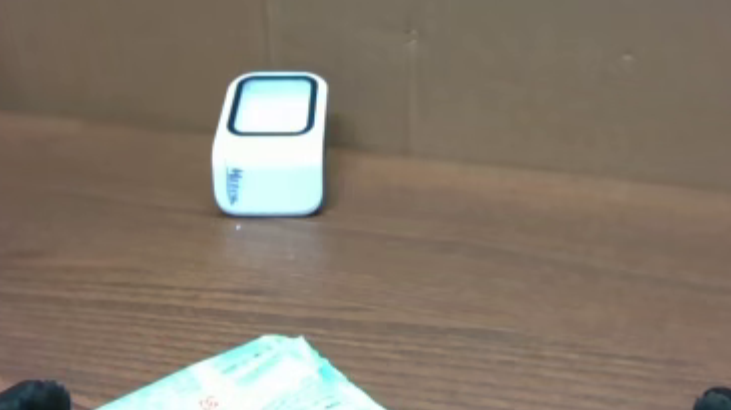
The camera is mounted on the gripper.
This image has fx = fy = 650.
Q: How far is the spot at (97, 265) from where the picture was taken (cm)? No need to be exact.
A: 48 cm.
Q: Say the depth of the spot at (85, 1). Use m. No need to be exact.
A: About 0.71 m from the camera.
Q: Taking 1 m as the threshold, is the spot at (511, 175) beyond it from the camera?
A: nope
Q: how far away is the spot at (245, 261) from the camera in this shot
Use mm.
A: Depth: 480 mm.
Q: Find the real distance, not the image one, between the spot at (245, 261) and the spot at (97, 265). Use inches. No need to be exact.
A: About 4 in, straight-line.
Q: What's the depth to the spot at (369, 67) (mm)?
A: I'd say 632 mm.
